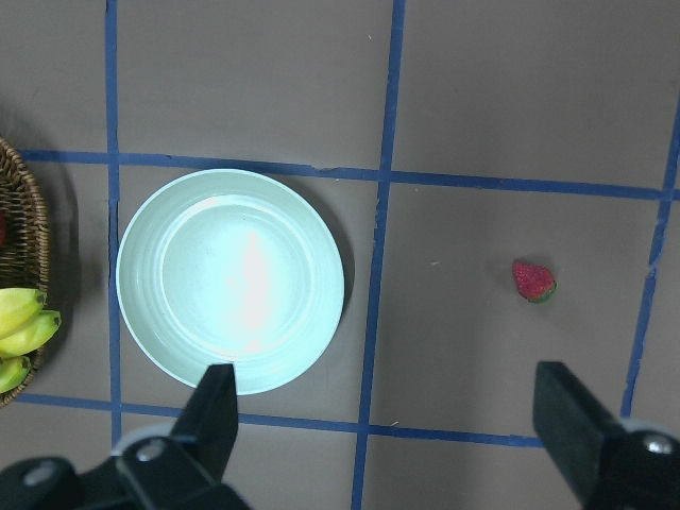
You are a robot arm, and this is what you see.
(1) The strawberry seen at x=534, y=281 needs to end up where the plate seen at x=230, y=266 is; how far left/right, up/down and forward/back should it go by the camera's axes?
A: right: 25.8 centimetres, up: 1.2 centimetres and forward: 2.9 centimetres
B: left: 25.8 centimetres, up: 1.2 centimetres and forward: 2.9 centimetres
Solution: B
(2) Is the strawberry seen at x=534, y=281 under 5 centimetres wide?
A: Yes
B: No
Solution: A
